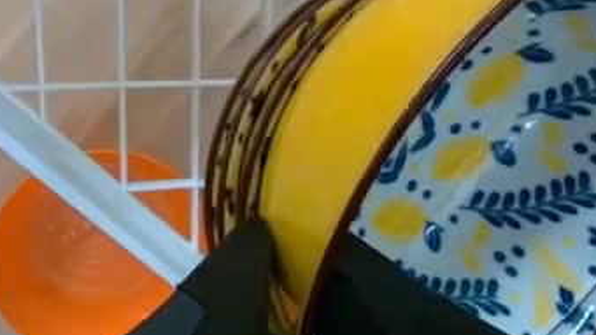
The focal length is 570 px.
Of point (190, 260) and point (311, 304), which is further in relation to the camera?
point (190, 260)

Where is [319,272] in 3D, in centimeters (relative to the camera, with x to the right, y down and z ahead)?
(0.3, 1.6, 9.0)

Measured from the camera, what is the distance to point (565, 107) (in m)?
0.168

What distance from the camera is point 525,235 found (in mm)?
177

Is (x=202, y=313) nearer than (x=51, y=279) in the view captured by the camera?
Yes

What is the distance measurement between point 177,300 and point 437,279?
12.1cm

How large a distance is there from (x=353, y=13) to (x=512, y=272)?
0.347ft

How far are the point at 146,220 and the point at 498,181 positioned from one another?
0.117 meters

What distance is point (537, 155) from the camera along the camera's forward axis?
0.176 meters

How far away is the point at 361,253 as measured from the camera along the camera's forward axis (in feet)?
0.296

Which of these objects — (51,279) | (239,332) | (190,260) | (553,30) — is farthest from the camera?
(51,279)

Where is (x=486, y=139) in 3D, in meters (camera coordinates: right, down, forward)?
(0.056, -0.009, 0.177)

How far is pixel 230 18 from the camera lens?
33.6 cm

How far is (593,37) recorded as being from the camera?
15.1cm

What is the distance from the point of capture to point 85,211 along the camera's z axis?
18.2 cm

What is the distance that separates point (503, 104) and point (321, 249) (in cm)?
10.4

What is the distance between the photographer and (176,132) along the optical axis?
0.340 meters

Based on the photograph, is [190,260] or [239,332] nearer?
[239,332]

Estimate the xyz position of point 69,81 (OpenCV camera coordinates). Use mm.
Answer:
(-130, -48, 308)

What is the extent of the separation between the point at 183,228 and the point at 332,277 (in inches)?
10.84

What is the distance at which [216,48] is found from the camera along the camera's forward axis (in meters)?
0.338

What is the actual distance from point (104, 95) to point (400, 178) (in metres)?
0.208

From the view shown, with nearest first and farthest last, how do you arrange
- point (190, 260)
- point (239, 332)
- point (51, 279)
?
point (239, 332), point (190, 260), point (51, 279)
